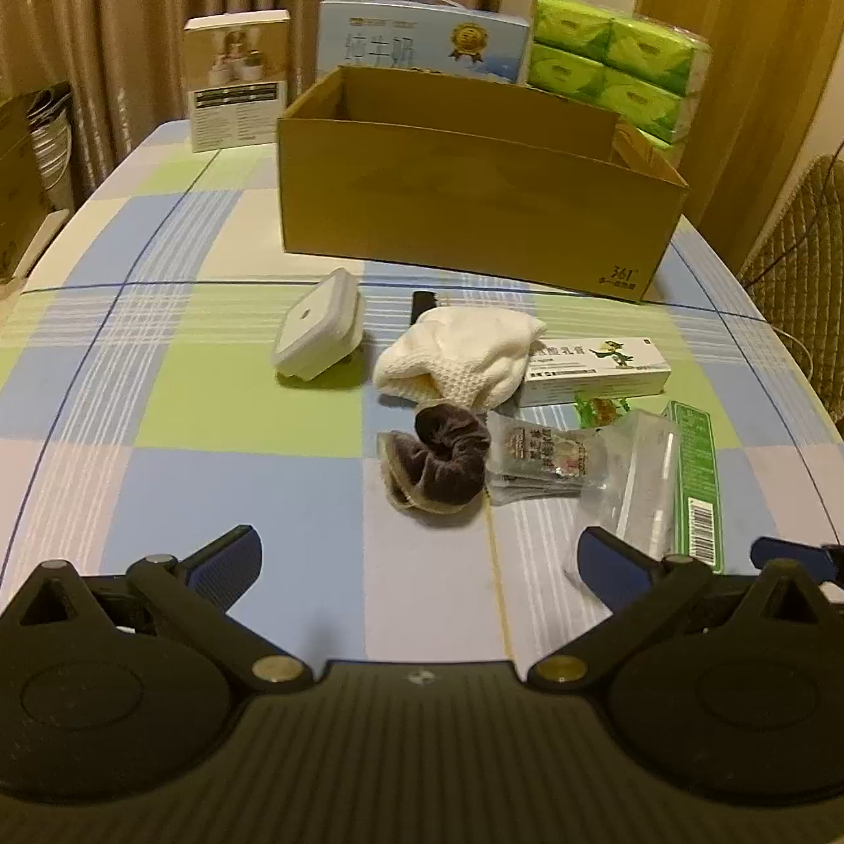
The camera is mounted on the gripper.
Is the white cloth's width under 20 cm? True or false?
true
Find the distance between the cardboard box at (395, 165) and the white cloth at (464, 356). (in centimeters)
17.0 cm
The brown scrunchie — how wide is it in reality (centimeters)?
5.8 cm
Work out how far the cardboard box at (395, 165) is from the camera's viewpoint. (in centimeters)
33.7 cm
